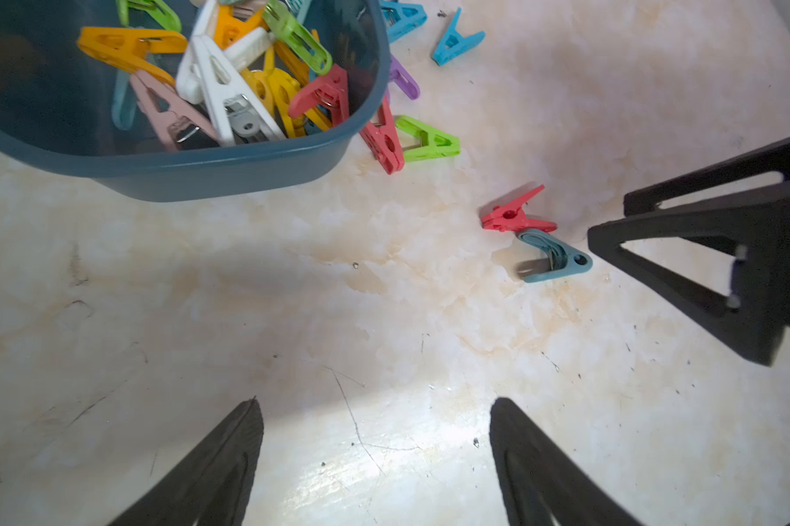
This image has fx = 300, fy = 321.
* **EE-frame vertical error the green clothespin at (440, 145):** Up: 5.8 centimeters.
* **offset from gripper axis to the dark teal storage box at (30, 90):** Left: 14.2 centimeters; up: 9.0 centimeters.
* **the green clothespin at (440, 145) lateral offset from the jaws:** Right: 5.0 centimeters.
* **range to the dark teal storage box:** 12.3 centimeters.
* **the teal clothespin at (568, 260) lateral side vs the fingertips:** Right.
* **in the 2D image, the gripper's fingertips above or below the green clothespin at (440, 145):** Below.
